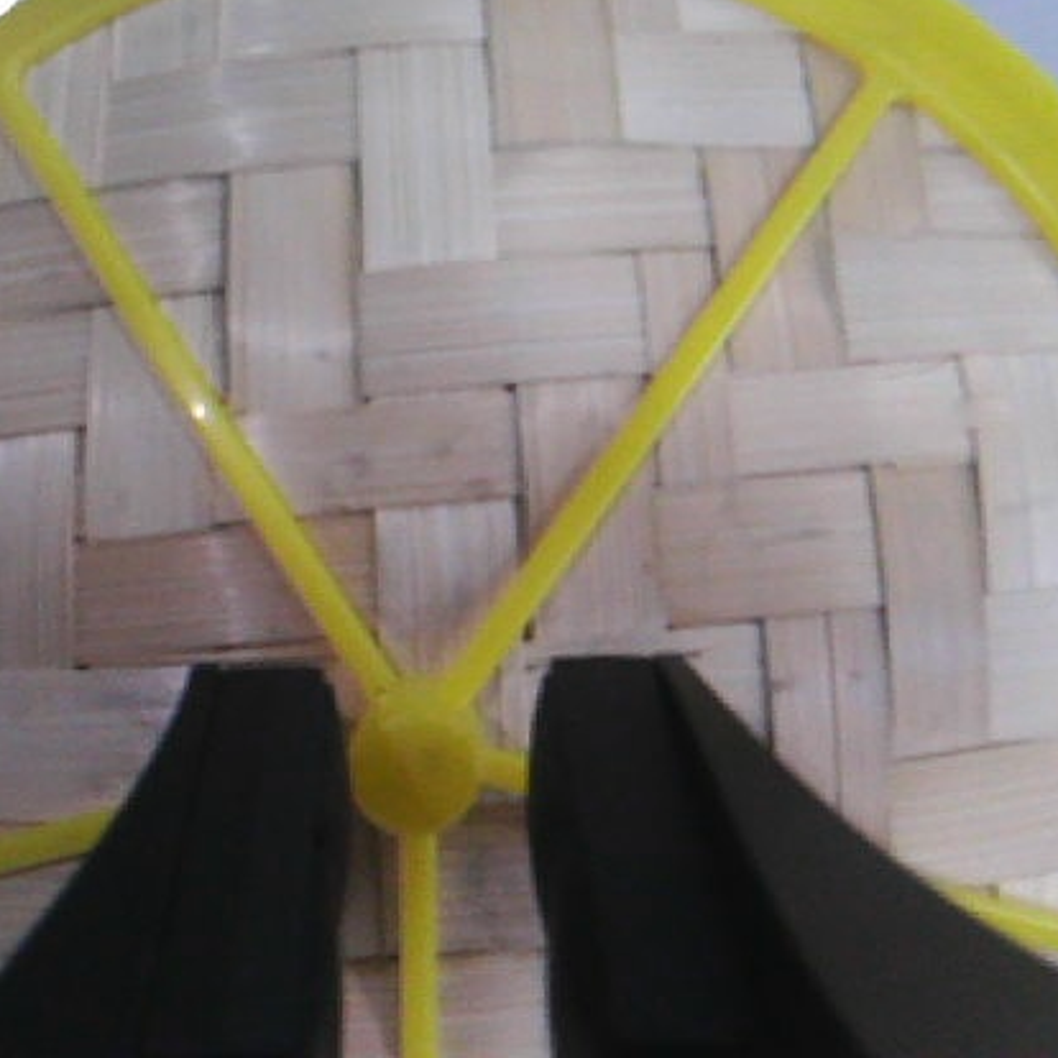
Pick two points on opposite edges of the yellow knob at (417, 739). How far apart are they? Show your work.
Physical size ≈ 1.6 cm
Edge pixels: (417, 678), (417, 834)
Size in the image = 834 - 678 = 156 px
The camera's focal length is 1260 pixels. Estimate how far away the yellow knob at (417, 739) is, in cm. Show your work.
Distance from the camera = focal length * physical size / size in the image = 1260 * 1.6 / 156 = 12.9 cm
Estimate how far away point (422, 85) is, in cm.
15.5
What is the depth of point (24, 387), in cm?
15.2
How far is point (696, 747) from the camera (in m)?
0.093
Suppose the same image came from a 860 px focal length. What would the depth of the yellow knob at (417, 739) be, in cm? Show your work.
Distance from the camera = focal length * physical size / size in the image = 860 * 1.6 / 156 = 8.8 cm
